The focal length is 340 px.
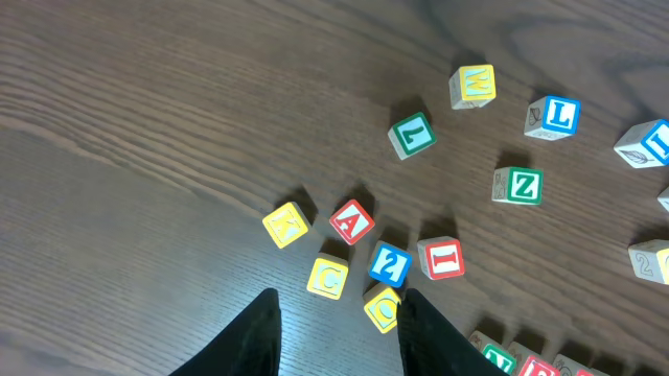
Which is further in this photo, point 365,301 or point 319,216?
point 319,216

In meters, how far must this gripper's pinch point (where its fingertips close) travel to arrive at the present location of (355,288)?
0.234

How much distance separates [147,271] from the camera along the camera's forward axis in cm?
32.4

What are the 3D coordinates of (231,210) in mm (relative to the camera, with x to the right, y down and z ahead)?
(-100, 21, 325)

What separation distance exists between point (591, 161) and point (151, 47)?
44.1cm

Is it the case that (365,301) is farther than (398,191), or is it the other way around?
(398,191)

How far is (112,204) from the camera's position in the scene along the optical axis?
0.326 meters

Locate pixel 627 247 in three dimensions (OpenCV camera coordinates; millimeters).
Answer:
(276, 55, 318)

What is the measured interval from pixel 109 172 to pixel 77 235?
2.67 inches

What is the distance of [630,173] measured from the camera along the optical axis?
0.320 m

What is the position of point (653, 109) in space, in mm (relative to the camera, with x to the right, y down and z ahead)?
(304, -76, 322)

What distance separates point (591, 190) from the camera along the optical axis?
0.320 m

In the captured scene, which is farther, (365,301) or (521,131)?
(521,131)

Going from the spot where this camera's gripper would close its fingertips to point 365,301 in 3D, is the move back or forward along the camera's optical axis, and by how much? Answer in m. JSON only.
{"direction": "forward", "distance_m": 0.207}

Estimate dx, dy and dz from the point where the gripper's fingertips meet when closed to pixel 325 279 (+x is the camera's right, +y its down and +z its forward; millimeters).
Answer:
(-8, 44, 196)

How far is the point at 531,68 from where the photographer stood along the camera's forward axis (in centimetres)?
32.5

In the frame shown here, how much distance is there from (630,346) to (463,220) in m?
0.194

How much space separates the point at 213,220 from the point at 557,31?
14.94 inches

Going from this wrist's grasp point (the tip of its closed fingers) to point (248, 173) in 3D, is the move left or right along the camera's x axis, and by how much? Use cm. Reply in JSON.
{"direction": "left", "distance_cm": 8.4}

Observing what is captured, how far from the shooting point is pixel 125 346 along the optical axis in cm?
32.1

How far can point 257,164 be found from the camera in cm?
32.6

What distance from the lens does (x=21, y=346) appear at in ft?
1.058

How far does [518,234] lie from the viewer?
320 millimetres

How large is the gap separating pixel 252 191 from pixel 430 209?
6.68 inches

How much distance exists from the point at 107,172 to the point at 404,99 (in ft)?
0.972
